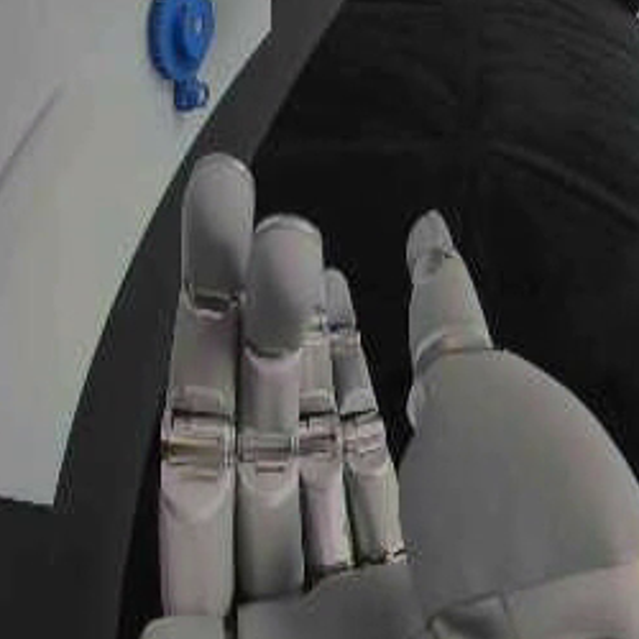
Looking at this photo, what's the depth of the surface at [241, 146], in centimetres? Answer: Maybe 36.4 cm.
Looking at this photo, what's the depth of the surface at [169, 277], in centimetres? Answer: Maybe 28.9 cm.
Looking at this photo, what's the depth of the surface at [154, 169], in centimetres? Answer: Maybe 23.0 cm.
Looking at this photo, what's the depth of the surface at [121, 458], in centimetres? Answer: Maybe 25.5 cm.
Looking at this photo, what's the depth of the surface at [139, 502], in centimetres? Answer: Maybe 28.3 cm.
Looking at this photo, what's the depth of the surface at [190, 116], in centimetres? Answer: Maybe 25.2 cm.
